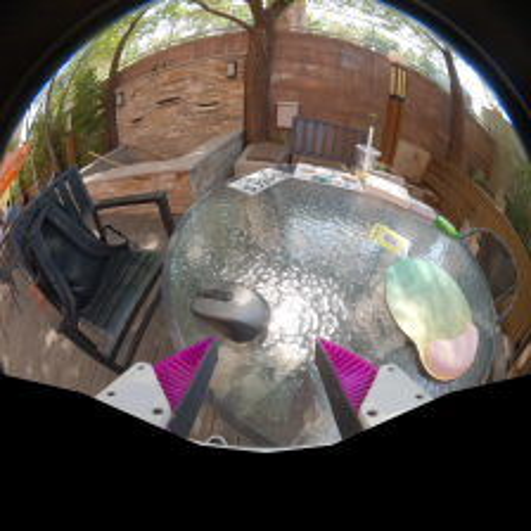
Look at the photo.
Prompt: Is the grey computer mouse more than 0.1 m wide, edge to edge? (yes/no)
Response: no

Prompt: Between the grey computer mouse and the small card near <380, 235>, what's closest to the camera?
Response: the grey computer mouse

